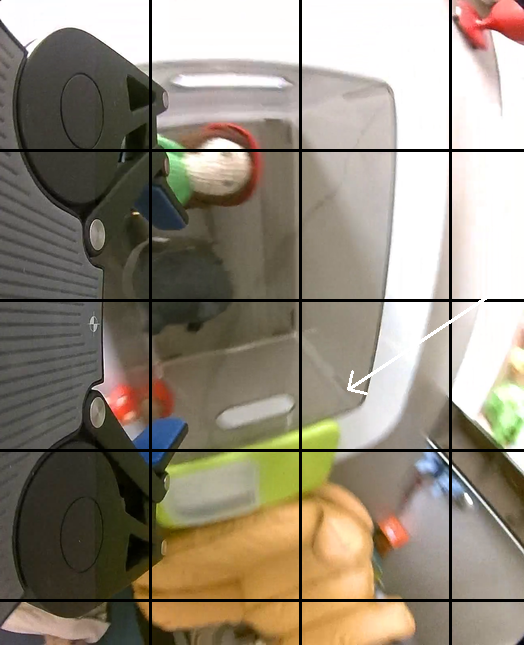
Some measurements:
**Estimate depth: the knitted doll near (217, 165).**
~20.7 centimeters

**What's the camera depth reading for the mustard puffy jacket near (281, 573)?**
~86.3 centimeters

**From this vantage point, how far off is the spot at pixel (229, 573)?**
~67.9 centimeters

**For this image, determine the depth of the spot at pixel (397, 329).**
~47.6 centimeters

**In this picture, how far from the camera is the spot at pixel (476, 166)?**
~89.3 centimeters

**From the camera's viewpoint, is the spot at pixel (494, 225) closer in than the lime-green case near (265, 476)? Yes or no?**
no

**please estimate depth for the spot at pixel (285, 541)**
~64.1 centimeters

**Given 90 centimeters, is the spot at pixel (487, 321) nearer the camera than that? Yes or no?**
no

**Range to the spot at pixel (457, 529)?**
~169.9 centimeters

